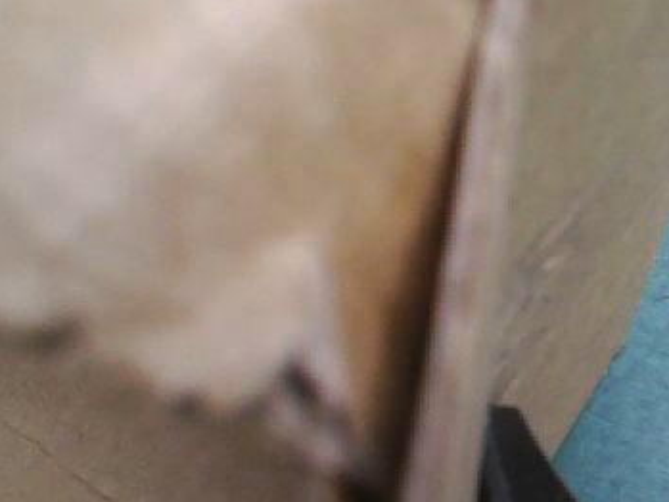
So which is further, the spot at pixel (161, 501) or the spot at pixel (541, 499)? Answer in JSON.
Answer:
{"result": "spot at pixel (161, 501)"}
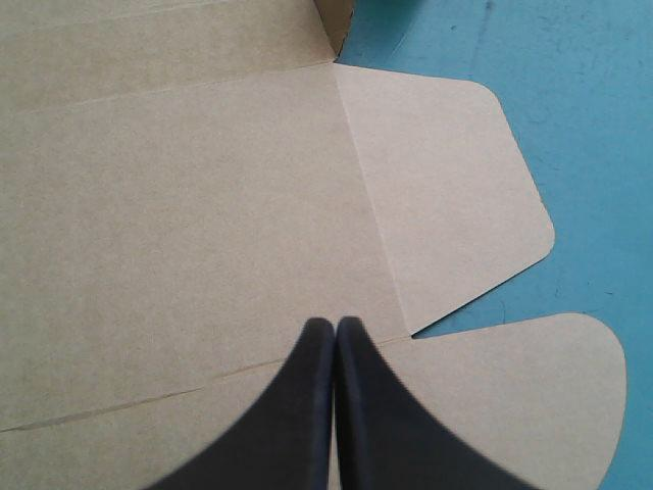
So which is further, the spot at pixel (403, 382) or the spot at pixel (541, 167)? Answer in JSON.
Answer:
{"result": "spot at pixel (541, 167)"}
